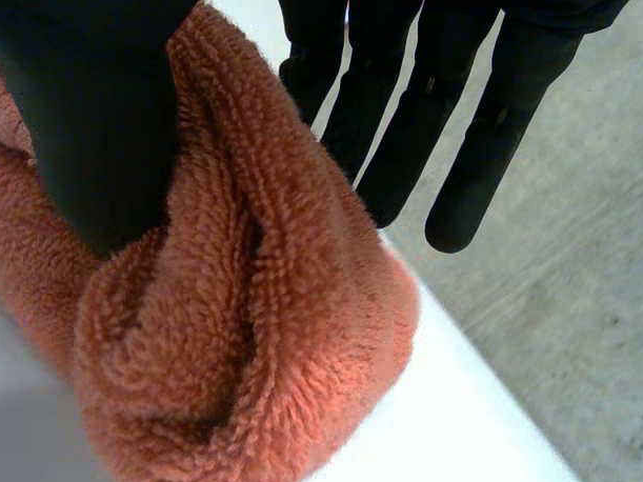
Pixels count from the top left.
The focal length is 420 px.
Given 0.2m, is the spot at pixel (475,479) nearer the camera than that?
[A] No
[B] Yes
A
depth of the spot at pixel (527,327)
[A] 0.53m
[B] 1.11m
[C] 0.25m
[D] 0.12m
A
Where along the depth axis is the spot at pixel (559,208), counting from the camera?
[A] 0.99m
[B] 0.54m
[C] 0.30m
B
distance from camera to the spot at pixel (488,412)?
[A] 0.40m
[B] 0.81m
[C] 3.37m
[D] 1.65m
A
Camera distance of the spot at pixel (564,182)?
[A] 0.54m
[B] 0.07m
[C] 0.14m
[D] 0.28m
A
